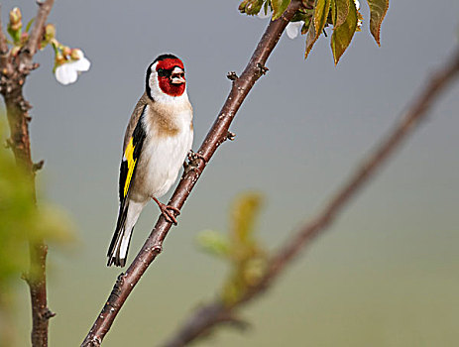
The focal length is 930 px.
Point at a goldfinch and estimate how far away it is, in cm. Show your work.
Position in the image: (153, 150)
Edges: (121, 265), (176, 58)
Size in pixels = √((176 - 121)² + (265 - 58)²) = 214 px
Actual size ≈ 12.0 cm
Distance = focal length × actual size / size in pixels = 930 × 12.0 / 214 = 52.1 cm
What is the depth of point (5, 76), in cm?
27.6
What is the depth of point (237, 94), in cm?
38.2
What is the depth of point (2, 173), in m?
0.243
